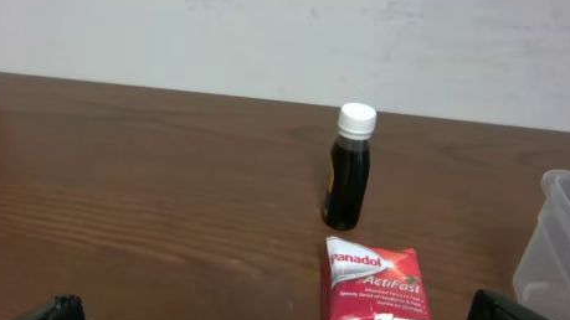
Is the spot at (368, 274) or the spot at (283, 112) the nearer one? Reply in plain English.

The spot at (368, 274) is closer.

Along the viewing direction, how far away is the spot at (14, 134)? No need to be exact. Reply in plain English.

Depth: 48 cm.

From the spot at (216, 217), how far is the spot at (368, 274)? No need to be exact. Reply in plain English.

Roughly 16 cm in a straight line.

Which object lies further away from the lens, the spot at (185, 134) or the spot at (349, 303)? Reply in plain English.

the spot at (185, 134)

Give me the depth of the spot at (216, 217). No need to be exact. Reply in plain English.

It's roughly 37 cm from the lens.

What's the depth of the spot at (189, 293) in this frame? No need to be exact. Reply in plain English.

Around 30 cm.

